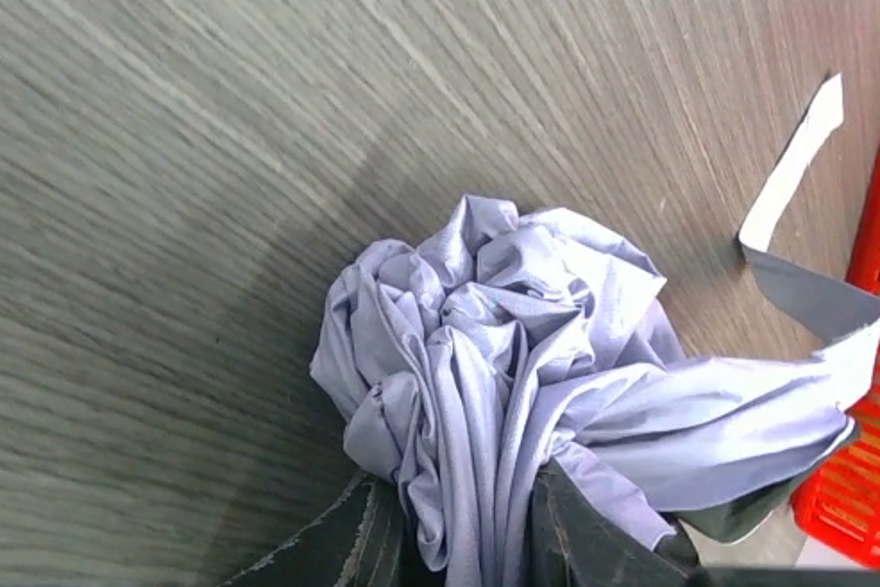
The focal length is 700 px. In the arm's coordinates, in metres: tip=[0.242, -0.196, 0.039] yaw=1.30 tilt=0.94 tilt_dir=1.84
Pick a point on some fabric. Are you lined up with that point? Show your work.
Fabric: pixel (507, 346)
Going straight down, the gripper lands at: (372, 426)
Gap right in the image ≈ 0.000 m
Gap up in the image ≈ 0.031 m
Image right, in the arm's axes = (cos(yaw), sin(yaw)) = (cos(1.30), sin(1.30)) = (0.267, 0.964)
Image up, in the arm's axes = (-sin(yaw), cos(yaw)) = (-0.964, 0.267)
Move = gap right · image right + gap up · image up = 0.000 · (0.267, 0.964) + 0.031 · (-0.964, 0.267) = (-0.030, 0.008) m
Target = tip + move = (0.242, -0.196) + (-0.030, 0.008) = (0.212, -0.188) m
Length of the move = √((-0.030)² + 0.008²) = 0.031 m
Lined up (within 0.02 m)? 0.031 ≥ 0.02, so no
